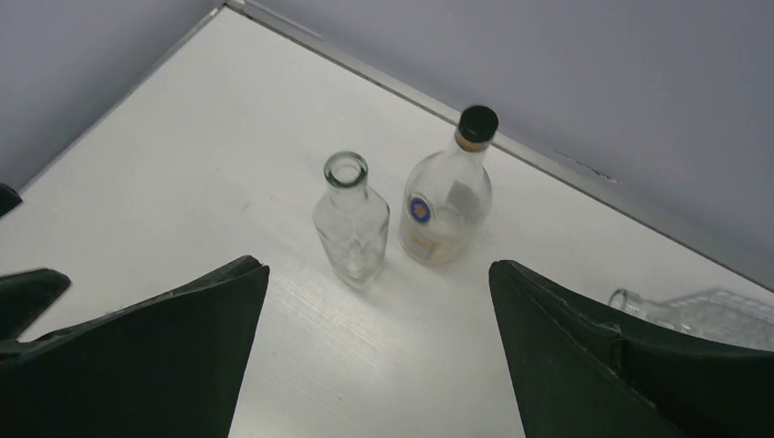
Input: How far away is the dark labelled bottle at (447, 195) from the hand's fingertips? I need it in inches. Answer in JSON.
Output: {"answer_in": 8.5}
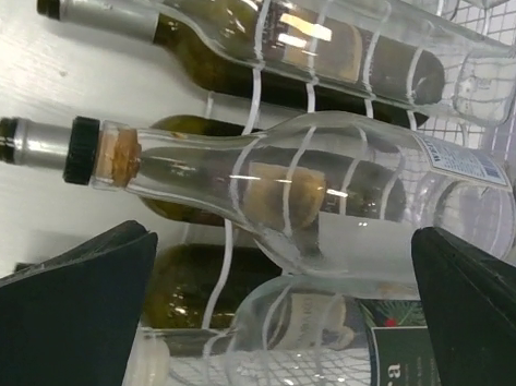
Input: How far away is the wine bottle at (333, 182) from the hand's fingertips? I need it in inches. Answer in JSON.
Output: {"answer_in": 3.4}
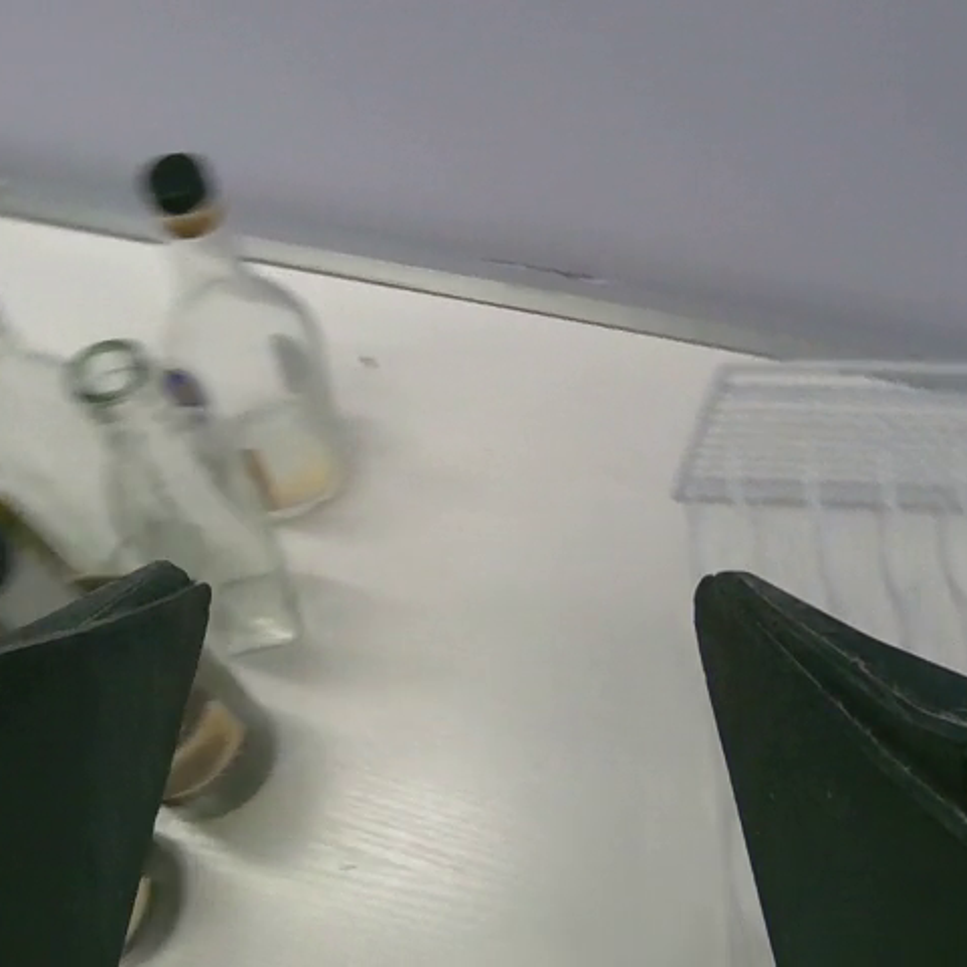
Input: How far away is the plain-necked bottle at (240, 341) from the hand's fingertips? I need it in inches. Answer in JSON.
Output: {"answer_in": 12.5}
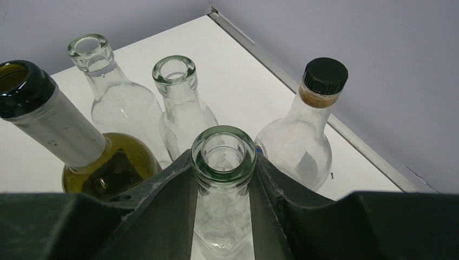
Input: How far away is the olive-green wine bottle from the hand's fingertips? I need it in inches. Answer in JSON.
Output: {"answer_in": 3.3}
